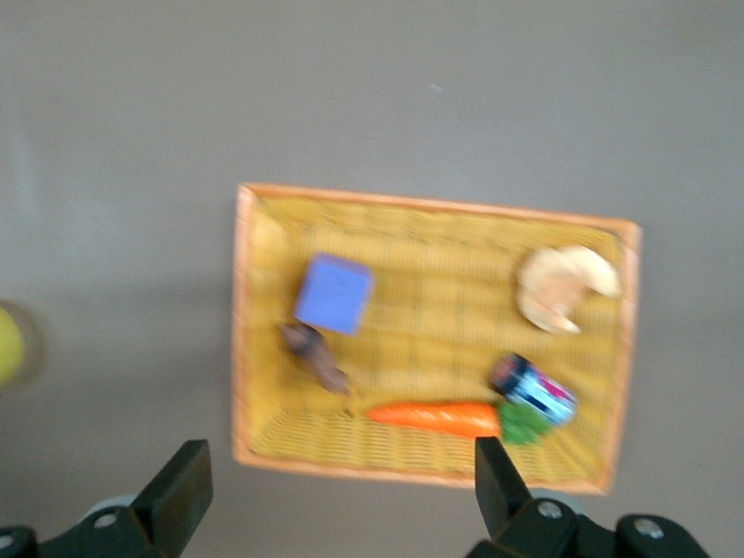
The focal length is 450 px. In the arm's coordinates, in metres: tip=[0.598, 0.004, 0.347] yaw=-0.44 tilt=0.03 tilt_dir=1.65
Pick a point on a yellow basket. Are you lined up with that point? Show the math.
Yellow basket: pixel (443, 316)
Spot straight below the gripper: (366, 307)
Offset right in the picture: about 0.086 m
Offset up in the picture: about -0.013 m
Picture right, in the arm's axes = (cos(yaw), sin(yaw)) = (cos(-0.44), sin(-0.44)) = (0.905, -0.426)
Picture up, in the arm's axes = (-sin(yaw), cos(yaw)) = (0.426, 0.905)
Move = offset right * picture right + offset up * picture up = 0.086 * (0.905, -0.426) + (-0.013) * (0.426, 0.905) = (0.072, -0.048) m
New position = tip + move = (0.598, 0.004) + (0.072, -0.048) = (0.670, -0.044) m
Distance to move = sqrt(0.072^2 + (-0.048)^2) = 0.087 m
Lined up (within 0.02 m)? 0.087 >= 0.02, so no
